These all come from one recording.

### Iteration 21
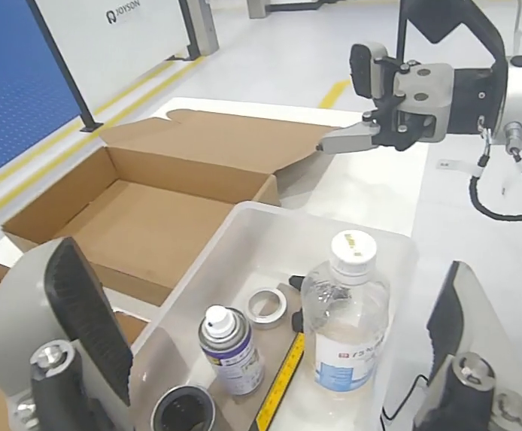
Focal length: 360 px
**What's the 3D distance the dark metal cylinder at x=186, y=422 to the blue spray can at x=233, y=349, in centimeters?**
Approximately 6.9 centimeters

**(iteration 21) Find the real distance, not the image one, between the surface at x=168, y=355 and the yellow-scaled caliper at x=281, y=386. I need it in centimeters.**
Approximately 11.1 centimeters

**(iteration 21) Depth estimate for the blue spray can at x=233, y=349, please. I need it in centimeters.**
Approximately 27.9 centimeters


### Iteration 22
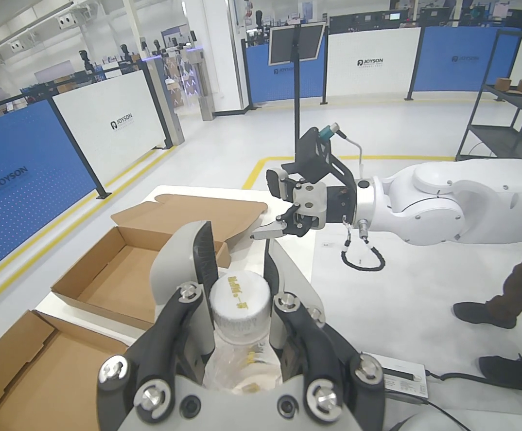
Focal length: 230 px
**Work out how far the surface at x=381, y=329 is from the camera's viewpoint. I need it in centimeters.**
Approximately 108.4 centimeters

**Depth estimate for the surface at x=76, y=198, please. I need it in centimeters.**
Approximately 225.8 centimeters

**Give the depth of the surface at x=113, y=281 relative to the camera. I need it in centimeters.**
Approximately 50.6 centimeters


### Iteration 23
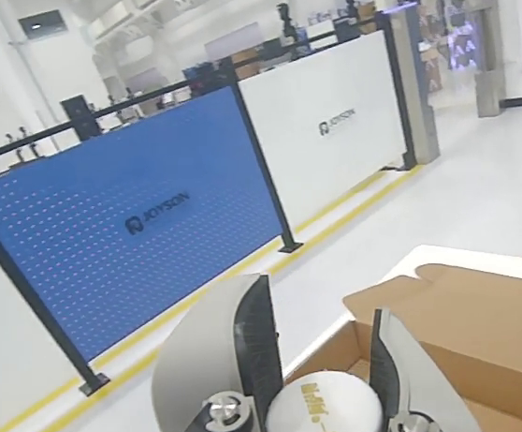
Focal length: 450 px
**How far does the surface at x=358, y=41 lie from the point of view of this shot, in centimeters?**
Approximately 324.7 centimeters

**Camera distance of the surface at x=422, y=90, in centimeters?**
Approximately 352.2 centimeters

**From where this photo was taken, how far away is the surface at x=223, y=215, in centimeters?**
Approximately 274.1 centimeters

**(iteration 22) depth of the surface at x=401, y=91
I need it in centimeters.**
Approximately 405.3 centimeters

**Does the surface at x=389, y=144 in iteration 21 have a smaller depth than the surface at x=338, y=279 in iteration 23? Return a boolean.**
True

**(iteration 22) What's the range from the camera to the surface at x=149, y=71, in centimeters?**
Approximately 309.8 centimeters

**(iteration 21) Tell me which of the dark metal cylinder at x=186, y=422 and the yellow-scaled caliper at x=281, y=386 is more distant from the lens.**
The yellow-scaled caliper

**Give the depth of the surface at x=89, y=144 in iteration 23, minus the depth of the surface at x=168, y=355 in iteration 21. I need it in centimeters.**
196.0 centimeters

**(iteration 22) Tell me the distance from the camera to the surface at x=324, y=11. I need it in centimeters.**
Approximately 435.1 centimeters

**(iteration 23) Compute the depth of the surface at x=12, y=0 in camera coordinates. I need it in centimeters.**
Approximately 502.8 centimeters

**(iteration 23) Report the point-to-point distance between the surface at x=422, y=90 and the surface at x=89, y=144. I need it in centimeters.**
Approximately 244.2 centimeters

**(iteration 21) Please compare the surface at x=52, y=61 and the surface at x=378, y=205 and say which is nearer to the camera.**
The surface at x=378, y=205

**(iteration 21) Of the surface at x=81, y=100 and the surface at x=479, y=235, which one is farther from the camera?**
The surface at x=81, y=100

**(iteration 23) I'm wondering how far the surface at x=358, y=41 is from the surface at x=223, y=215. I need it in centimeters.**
Approximately 154.7 centimeters

